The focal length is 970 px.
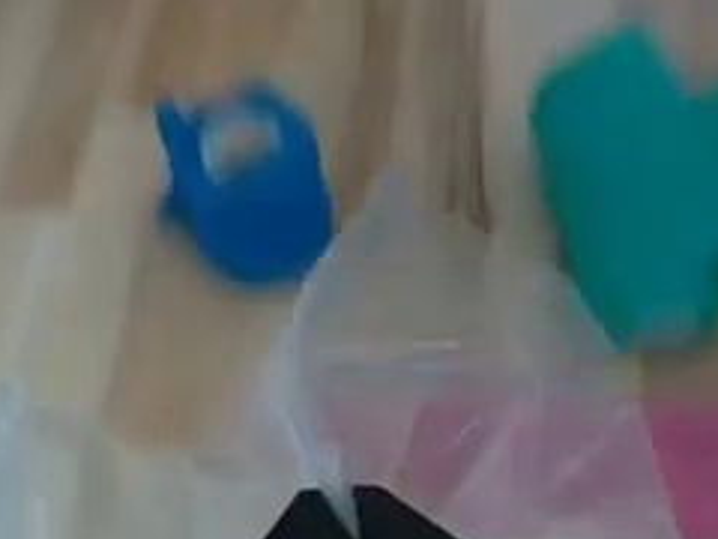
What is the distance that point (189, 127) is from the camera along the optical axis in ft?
1.20

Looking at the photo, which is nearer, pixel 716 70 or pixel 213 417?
pixel 213 417

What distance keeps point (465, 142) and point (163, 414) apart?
0.565 feet

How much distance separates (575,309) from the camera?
1.155 ft

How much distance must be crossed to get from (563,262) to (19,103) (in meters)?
0.27

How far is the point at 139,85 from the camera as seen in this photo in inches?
18.33

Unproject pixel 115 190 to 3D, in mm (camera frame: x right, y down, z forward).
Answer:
(-108, -35, 422)

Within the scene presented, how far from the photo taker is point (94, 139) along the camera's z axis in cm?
44.4

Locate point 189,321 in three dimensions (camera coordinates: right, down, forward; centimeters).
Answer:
(-6.6, 2.0, 36.9)

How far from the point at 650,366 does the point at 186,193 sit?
0.17m

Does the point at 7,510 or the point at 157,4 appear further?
the point at 157,4

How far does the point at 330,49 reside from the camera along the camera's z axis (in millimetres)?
467

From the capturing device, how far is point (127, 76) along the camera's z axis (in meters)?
0.47

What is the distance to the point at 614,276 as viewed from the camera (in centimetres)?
32.7

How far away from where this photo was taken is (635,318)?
12.64 inches

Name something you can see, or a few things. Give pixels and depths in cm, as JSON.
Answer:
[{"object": "bag", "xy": [160, 531], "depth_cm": 31.0}, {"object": "bandage", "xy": [246, 181], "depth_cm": 35.2}]

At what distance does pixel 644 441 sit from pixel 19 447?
21.4 cm

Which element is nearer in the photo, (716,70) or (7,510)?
(7,510)
